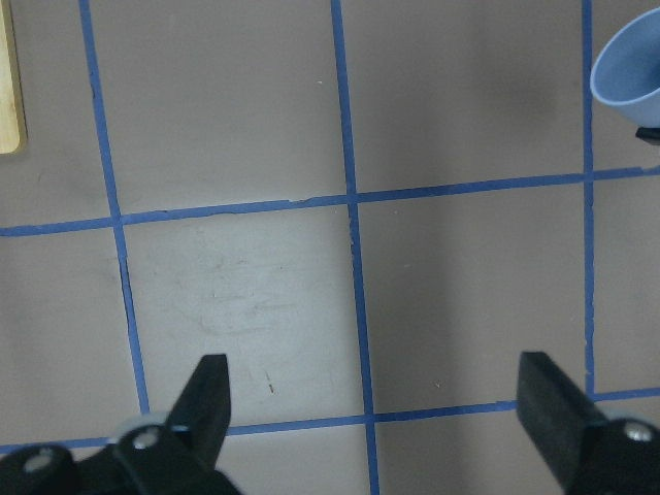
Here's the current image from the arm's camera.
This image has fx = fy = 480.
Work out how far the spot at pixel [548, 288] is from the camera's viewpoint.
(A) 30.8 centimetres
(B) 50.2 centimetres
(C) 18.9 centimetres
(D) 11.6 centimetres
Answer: (B)
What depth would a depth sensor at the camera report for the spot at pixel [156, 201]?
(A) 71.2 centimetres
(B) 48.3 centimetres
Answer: (B)
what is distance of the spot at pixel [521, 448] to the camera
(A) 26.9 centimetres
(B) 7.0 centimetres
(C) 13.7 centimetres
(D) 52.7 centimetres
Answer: (D)
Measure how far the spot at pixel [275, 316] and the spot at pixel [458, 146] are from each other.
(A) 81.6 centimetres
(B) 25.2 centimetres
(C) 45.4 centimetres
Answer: (B)
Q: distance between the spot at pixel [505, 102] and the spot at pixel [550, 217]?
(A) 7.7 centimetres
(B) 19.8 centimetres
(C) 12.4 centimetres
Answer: (C)
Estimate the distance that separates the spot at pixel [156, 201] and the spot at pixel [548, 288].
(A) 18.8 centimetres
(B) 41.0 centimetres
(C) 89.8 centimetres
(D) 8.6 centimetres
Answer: (B)
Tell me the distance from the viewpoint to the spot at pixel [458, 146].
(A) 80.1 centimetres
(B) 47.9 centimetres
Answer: (B)
